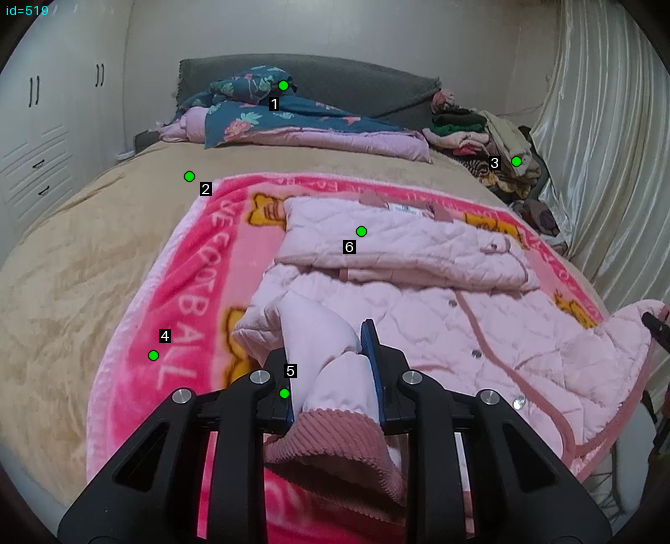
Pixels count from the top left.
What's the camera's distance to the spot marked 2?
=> 757 mm.
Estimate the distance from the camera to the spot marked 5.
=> 70 mm.
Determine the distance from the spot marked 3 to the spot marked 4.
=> 2133 mm.
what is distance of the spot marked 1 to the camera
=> 1196 mm.
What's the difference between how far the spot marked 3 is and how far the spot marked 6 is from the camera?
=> 1022 mm.
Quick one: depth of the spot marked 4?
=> 236 mm.
